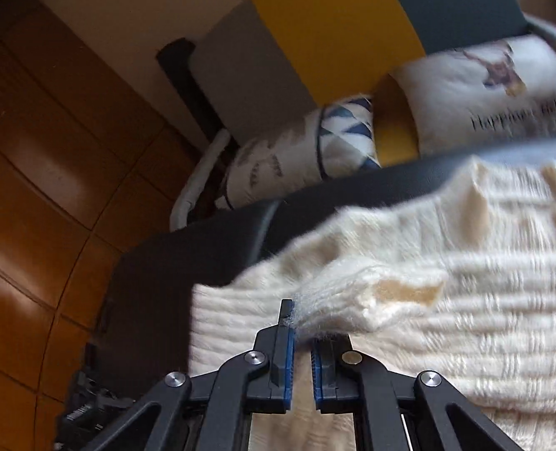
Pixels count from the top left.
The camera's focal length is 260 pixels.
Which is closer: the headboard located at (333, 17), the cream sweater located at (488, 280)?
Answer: the cream sweater
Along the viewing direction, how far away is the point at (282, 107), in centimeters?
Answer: around 77.2 centimeters
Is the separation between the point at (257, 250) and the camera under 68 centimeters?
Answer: yes
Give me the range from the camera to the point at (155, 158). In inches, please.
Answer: around 47.0 inches
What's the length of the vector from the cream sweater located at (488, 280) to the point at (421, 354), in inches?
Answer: around 2.8 inches
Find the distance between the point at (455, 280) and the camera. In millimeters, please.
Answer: around 148 millimeters
